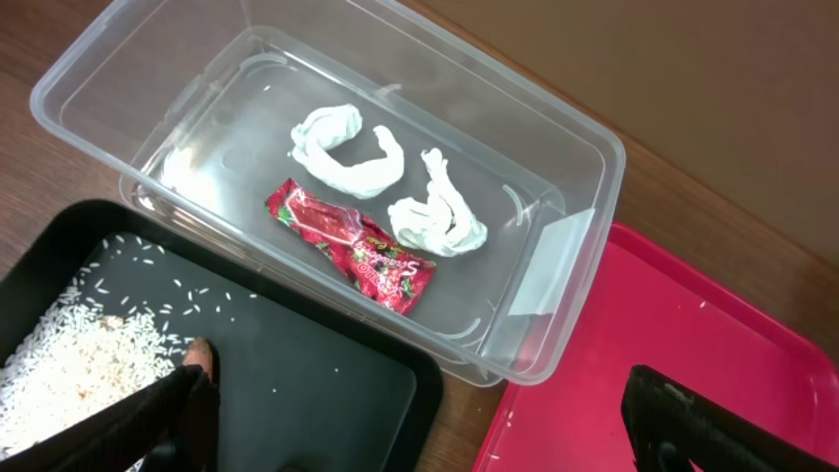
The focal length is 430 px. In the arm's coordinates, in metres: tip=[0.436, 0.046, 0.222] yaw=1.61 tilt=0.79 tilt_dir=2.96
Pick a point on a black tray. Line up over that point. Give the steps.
Black tray: pixel (333, 388)
Where the gripper would land: (346, 377)
Offset right in the picture ~ -0.009 m
Offset up in the picture ~ -0.008 m
Picture right, in the arm's axes = (cos(yaw), sin(yaw)) = (cos(1.61), sin(1.61)) = (-0.039, 0.999)
Picture up, in the arm's axes = (-sin(yaw), cos(yaw)) = (-0.999, -0.039)
Move = offset right * picture right + offset up * picture up = -0.009 * (-0.039, 0.999) + (-0.008) * (-0.999, -0.039) = (0.008, -0.009) m
New position = tip + move = (0.436, 0.046) + (0.008, -0.009) = (0.444, 0.037) m
Distance to move = sqrt(0.008**2 + (-0.009)**2) = 0.012 m
Lined up before the move (within 0.02 m)? 0.012 < 0.02, so yes
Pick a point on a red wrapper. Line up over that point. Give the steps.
Red wrapper: pixel (391, 274)
Where the gripper would land: (346, 377)
Offset right in the picture ~ 0.028 m
Offset up in the picture ~ 0.075 m
Picture right, in the arm's axes = (cos(yaw), sin(yaw)) = (cos(1.61), sin(1.61)) = (-0.039, 0.999)
Picture up, in the arm's axes = (-sin(yaw), cos(yaw)) = (-0.999, -0.039)
Move = offset right * picture right + offset up * picture up = 0.028 * (-0.039, 0.999) + 0.075 * (-0.999, -0.039) = (-0.076, 0.025) m
New position = tip + move = (0.436, 0.046) + (-0.076, 0.025) = (0.360, 0.071) m
Distance to move = sqrt((-0.076)**2 + 0.025**2) = 0.080 m
Lined up before the move (within 0.02 m)? 0.080 >= 0.02, so no
